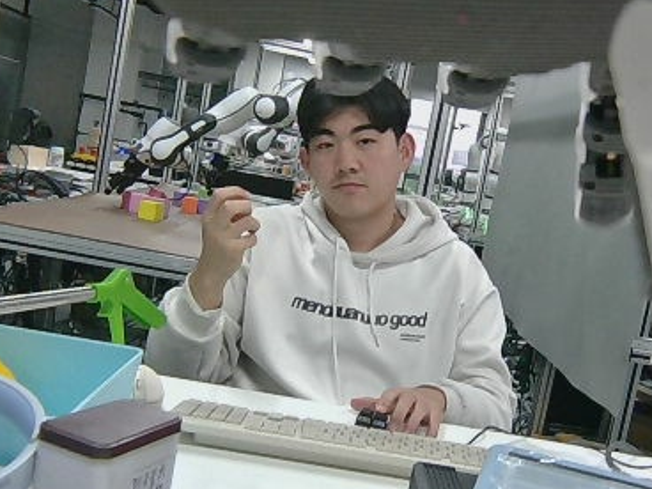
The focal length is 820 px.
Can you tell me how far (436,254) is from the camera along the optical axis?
1.333m

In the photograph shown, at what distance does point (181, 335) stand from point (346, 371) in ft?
0.835

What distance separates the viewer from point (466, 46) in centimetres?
10.1

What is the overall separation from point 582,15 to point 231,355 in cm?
122.6

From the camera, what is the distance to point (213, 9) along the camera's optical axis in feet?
0.324

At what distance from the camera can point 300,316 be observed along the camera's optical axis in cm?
129.1

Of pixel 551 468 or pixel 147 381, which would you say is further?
pixel 147 381

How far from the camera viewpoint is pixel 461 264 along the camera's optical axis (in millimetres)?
1332

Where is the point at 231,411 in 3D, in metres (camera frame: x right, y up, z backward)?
(-0.103, -0.185, -0.911)

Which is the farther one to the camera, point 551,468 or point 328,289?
point 328,289

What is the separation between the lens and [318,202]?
1.377 meters

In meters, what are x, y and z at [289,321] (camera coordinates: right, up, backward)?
(-0.056, -0.121, -1.290)

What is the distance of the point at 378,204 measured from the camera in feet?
4.234

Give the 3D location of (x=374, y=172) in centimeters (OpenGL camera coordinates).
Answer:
(7.5, 10.9, -124.8)

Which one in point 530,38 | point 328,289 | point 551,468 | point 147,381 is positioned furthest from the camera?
point 328,289

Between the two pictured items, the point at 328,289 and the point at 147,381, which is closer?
the point at 147,381

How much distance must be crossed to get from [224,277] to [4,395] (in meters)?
0.611

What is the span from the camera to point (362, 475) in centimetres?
83.6

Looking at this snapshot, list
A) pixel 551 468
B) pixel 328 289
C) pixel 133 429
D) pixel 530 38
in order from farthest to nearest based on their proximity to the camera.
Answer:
pixel 328 289, pixel 551 468, pixel 133 429, pixel 530 38

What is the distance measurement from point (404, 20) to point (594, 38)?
0.074 ft

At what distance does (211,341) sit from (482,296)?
43.8cm

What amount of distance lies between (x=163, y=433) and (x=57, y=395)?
0.272m

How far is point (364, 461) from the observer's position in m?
0.838
